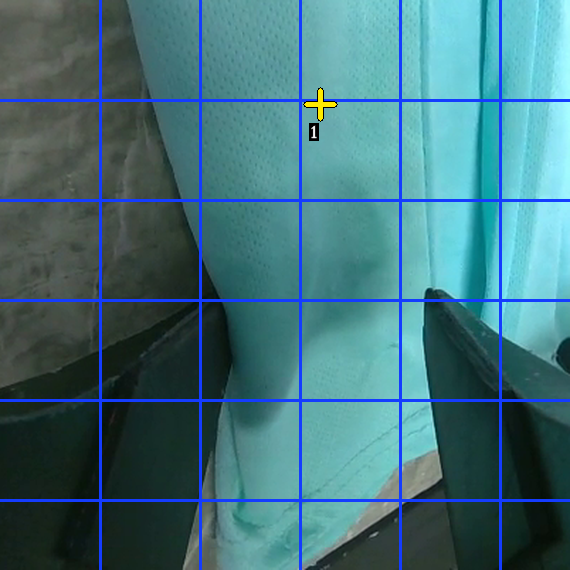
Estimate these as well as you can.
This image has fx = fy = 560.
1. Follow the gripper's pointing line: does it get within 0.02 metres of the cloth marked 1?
no
